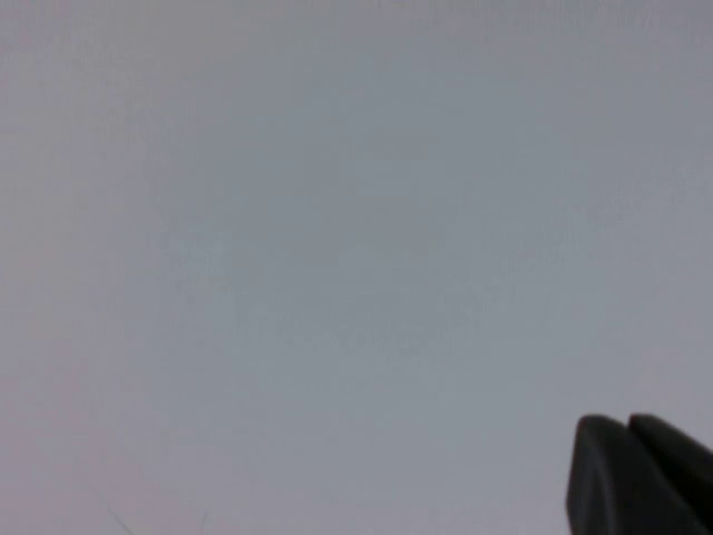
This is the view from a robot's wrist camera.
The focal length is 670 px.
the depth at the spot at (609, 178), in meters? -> ~0.403 m
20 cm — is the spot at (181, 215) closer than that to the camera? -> nope
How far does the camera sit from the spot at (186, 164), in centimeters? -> ~42.4 cm
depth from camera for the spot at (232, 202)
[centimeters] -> ~42.3 cm
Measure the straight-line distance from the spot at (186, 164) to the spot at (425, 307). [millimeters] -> ~173 mm
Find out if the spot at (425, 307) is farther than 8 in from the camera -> yep
